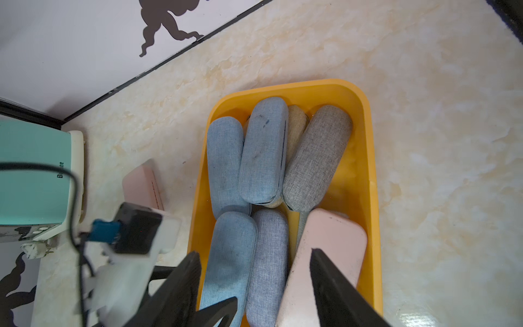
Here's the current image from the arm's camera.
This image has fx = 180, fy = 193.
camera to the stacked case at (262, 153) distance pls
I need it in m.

~0.256 metres

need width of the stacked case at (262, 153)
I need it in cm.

~6.5 centimetres

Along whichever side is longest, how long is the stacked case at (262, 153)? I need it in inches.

~6.2 inches

